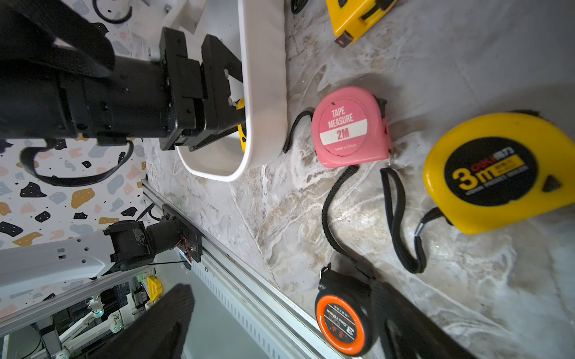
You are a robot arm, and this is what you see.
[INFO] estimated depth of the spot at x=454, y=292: 0.145 m
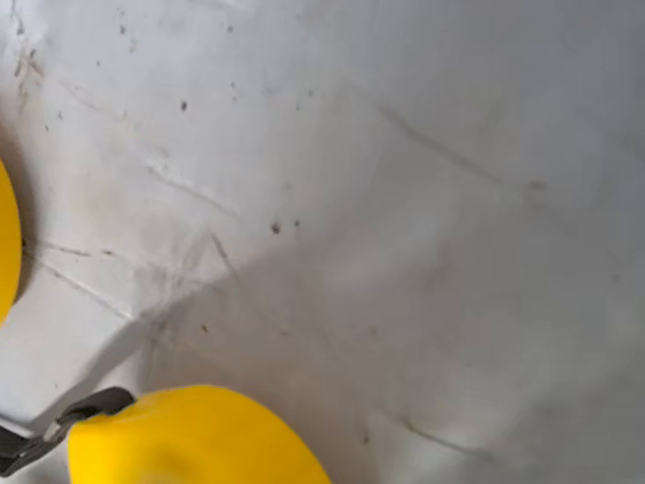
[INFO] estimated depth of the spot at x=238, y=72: 0.114 m
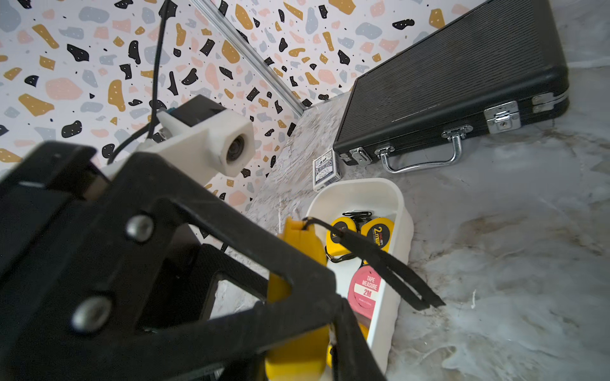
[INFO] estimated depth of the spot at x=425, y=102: 0.308 m
